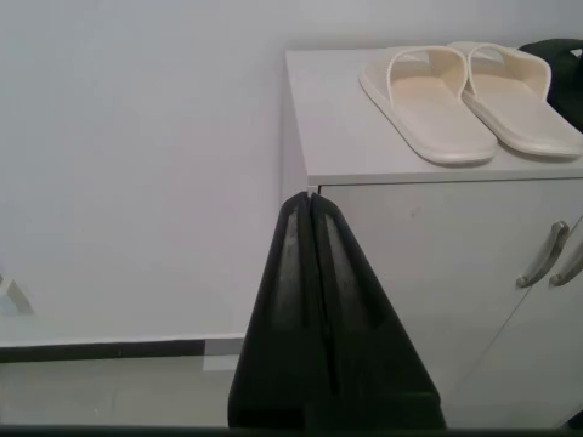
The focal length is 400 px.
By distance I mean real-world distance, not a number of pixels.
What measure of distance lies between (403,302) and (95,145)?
53.7 centimetres

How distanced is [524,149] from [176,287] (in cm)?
74.5

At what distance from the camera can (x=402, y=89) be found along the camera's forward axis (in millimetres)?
439

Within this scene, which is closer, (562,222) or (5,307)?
(562,222)

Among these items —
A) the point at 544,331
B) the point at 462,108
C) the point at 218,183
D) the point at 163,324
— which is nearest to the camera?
the point at 462,108

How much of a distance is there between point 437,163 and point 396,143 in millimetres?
44

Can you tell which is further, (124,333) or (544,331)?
(124,333)

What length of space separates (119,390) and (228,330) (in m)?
0.322

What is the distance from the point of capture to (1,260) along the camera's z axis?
789mm

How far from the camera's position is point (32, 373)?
3.321ft

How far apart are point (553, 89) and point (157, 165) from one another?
1.896 feet

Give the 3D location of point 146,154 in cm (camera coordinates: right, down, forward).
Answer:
(-24.9, -10.8, 66.6)

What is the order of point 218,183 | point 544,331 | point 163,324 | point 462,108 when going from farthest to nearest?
point 163,324
point 218,183
point 544,331
point 462,108

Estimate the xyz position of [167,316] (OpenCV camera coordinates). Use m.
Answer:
(-0.311, 0.243, 0.967)

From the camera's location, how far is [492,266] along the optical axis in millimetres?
452

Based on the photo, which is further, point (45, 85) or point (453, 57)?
point (45, 85)

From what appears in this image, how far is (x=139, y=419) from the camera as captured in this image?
94.0cm

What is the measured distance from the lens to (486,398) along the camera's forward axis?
715mm

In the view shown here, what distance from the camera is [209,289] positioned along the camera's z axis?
91.4 cm

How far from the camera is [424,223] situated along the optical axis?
0.393m

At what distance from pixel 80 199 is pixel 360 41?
0.553 meters

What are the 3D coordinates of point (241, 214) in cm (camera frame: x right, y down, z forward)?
(-10.0, -0.8, 77.1)

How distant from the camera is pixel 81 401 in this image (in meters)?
0.978
